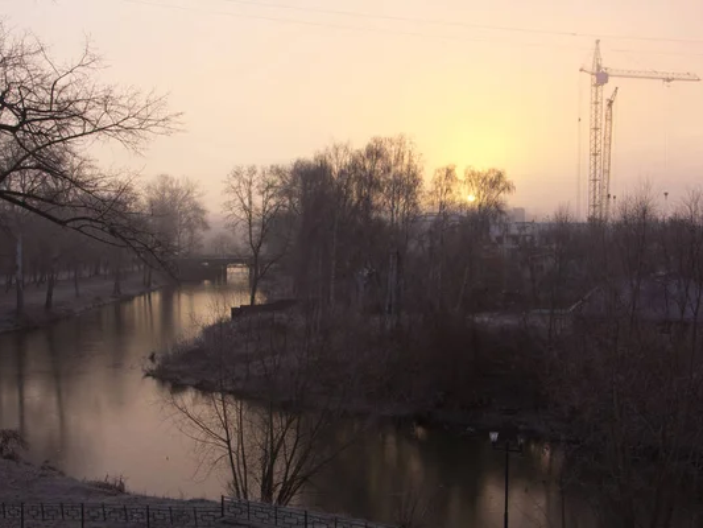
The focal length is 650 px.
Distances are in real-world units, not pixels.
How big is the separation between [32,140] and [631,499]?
8.02 m

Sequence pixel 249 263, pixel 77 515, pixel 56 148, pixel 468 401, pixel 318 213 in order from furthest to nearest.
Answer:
pixel 249 263 > pixel 318 213 > pixel 468 401 > pixel 77 515 > pixel 56 148

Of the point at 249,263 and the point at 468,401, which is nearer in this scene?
the point at 468,401

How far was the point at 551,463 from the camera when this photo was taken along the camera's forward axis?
14.8 metres

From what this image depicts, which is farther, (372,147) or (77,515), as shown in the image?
(372,147)

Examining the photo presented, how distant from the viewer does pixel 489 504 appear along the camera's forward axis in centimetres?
1228

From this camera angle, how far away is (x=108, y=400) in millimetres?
17706

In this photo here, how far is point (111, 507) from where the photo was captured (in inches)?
290

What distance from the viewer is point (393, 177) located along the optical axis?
27.2m

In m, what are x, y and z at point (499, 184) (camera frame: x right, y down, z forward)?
(7.37, -3.99, 32.46)

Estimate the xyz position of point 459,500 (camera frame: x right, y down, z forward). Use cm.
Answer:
(208, 456, 1249)

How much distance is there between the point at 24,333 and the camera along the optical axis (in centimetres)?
2801

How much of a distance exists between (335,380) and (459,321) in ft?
19.9

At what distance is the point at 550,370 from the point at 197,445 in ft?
33.1

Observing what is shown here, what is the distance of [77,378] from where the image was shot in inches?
785

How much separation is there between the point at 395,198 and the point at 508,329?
8350 millimetres

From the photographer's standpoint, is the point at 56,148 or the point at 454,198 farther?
the point at 454,198

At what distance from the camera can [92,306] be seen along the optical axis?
3660 cm

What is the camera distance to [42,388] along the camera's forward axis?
18.8 metres

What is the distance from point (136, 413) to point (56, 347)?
10046 millimetres

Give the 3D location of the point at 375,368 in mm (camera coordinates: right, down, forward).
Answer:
(654, 2896, 17864)

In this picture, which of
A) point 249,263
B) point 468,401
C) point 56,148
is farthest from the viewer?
point 249,263

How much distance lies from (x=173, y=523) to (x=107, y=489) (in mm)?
4189
